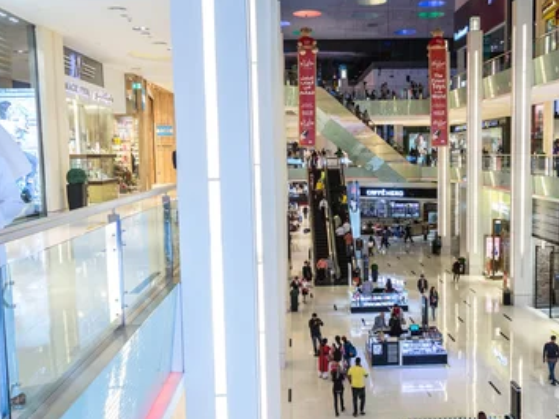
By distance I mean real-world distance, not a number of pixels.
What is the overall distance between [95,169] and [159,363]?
52.6 feet

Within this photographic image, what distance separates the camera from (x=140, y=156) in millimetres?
27456

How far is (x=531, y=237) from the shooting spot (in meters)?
17.7

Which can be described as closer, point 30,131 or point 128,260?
point 128,260

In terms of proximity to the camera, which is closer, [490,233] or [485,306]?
[485,306]

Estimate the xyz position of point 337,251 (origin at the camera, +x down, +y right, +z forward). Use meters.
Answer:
(1.51, 2.12, 22.13)

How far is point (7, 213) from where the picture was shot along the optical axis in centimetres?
356

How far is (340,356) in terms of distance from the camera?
38.8ft

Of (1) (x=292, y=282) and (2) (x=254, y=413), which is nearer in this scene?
(2) (x=254, y=413)

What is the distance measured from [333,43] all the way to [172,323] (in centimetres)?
4992

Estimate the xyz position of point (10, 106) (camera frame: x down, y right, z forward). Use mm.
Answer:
(-2420, -6289, 14905)

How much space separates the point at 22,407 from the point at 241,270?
1.03m

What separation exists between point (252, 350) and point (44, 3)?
12.0 m

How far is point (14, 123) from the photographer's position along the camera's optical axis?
1504 cm

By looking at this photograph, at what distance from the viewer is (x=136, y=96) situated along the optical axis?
2738cm

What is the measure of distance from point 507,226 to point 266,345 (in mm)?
15543

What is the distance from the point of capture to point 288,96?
1118 inches

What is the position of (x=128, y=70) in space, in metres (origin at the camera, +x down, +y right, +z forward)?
(-5.47, -5.90, 24.62)

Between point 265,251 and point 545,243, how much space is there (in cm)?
1191

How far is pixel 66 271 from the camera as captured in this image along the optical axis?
3.20 metres

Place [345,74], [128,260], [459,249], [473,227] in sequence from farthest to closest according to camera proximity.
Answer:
[345,74] → [459,249] → [473,227] → [128,260]

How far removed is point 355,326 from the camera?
629 inches

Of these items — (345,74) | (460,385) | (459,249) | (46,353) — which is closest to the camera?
(46,353)
